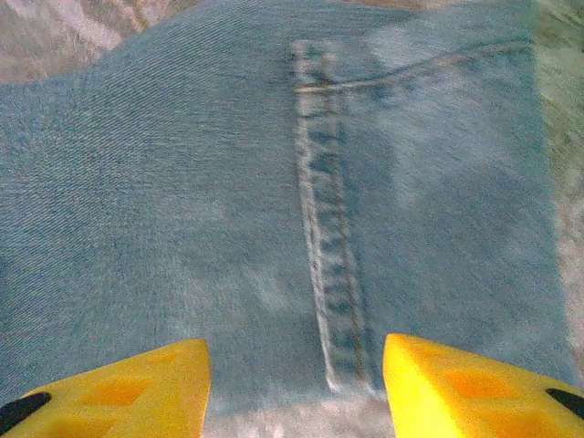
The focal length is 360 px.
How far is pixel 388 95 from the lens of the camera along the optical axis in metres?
0.18

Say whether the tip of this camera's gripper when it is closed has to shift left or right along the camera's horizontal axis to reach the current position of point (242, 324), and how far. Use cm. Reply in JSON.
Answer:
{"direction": "left", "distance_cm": 2.7}

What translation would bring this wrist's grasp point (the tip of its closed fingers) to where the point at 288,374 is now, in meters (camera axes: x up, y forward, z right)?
(-0.043, 0.087, -0.003)

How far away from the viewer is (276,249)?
181mm

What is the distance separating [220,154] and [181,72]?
0.153ft

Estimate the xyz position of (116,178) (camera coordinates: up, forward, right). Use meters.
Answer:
(0.021, 0.178, -0.089)

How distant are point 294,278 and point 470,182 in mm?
105

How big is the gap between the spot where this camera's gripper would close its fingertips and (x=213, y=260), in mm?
96

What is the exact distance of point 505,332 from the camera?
0.19m

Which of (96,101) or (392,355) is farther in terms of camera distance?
(96,101)

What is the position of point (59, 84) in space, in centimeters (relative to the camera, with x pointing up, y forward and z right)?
(6.8, 17.7, -11.7)

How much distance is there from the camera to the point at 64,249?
0.18 m

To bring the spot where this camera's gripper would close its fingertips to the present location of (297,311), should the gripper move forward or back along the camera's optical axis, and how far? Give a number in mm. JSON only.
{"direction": "forward", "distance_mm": 88}

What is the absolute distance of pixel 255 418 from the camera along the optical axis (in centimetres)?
17.9

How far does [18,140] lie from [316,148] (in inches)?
5.86

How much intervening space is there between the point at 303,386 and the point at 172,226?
0.343 feet

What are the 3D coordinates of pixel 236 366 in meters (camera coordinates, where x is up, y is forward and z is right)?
(-0.074, 0.179, -0.028)

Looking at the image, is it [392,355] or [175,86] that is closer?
[392,355]

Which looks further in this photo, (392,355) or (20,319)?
(20,319)

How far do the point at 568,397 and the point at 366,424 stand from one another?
143mm

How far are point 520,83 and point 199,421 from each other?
0.21m

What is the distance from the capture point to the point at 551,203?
18.9cm

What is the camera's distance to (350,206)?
18.3cm

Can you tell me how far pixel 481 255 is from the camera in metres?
0.19

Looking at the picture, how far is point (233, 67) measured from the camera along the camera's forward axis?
7.15 inches
